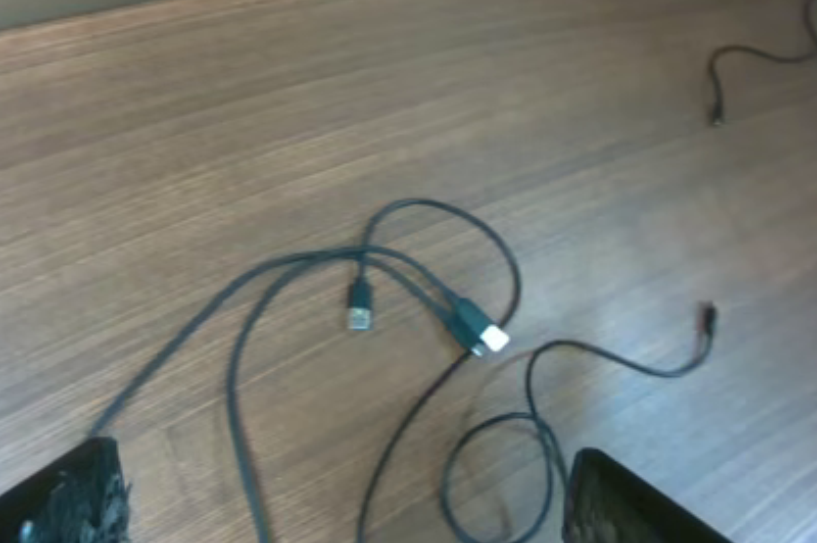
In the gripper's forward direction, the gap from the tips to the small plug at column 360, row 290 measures 0.301 meters.
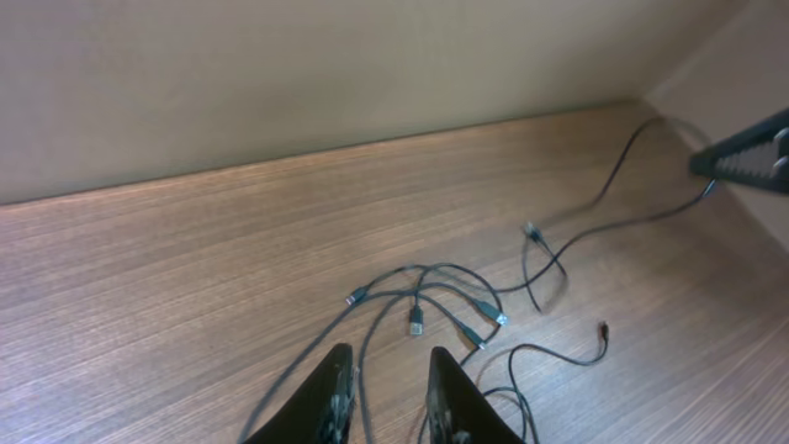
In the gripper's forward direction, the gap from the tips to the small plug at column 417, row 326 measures 0.290 meters.
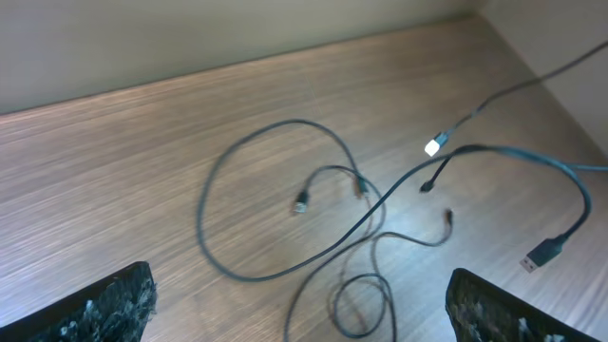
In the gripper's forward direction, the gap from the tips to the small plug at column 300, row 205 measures 0.285 meters.
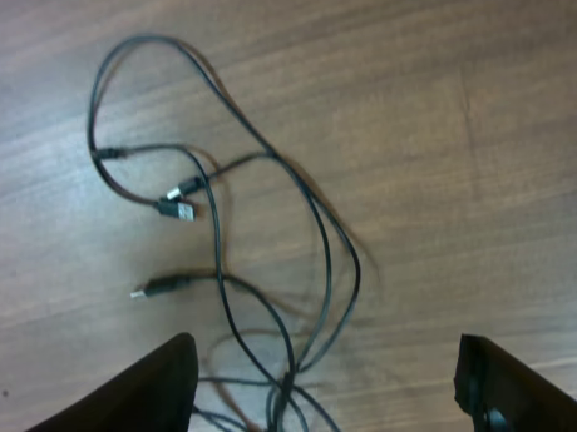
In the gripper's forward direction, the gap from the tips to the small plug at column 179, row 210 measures 0.221 meters.
